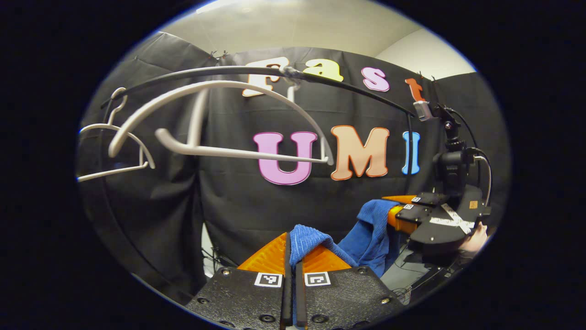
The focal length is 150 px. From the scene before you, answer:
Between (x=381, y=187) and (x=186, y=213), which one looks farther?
(x=381, y=187)

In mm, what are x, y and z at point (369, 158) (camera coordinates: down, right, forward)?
(-52, 380, 656)

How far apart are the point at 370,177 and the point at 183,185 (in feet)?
3.063

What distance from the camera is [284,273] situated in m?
0.068

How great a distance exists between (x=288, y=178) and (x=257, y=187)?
5.94 inches

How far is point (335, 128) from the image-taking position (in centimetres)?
64.0

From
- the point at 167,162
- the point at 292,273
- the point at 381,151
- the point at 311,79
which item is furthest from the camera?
the point at 381,151

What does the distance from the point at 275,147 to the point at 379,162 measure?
53.1 cm

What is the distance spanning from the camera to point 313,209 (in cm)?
66.6

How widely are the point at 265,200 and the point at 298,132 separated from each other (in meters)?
0.395

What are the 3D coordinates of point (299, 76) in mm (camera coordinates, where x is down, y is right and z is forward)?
(-173, 11, 203)

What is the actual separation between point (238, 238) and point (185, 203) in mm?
345

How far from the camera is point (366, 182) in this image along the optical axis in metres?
0.667

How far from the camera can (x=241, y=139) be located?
707 mm

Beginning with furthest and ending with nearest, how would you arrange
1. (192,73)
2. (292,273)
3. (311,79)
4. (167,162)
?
(167,162) > (311,79) > (192,73) > (292,273)

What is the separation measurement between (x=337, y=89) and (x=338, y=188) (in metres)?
0.590

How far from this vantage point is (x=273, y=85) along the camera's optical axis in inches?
27.54

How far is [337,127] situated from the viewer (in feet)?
2.088

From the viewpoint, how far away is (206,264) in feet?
2.197

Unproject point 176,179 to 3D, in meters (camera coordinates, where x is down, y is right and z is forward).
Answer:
(0.066, -0.552, 0.530)

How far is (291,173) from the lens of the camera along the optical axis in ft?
2.200

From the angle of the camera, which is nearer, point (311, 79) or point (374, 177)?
point (311, 79)

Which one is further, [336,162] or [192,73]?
[336,162]
